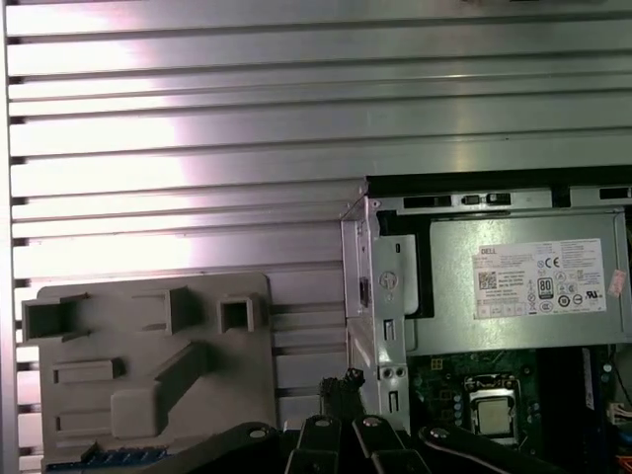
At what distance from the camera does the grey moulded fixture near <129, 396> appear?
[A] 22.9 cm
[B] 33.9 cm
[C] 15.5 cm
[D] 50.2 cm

A

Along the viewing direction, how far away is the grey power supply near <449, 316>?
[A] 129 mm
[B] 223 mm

B

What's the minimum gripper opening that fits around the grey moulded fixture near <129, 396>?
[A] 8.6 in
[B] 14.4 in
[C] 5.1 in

A

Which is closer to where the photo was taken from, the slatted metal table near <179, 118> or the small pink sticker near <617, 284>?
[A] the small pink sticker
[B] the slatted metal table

A

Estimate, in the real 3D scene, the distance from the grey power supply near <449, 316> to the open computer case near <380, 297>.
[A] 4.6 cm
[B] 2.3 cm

A

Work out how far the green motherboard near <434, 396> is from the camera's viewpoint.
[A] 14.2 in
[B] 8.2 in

A

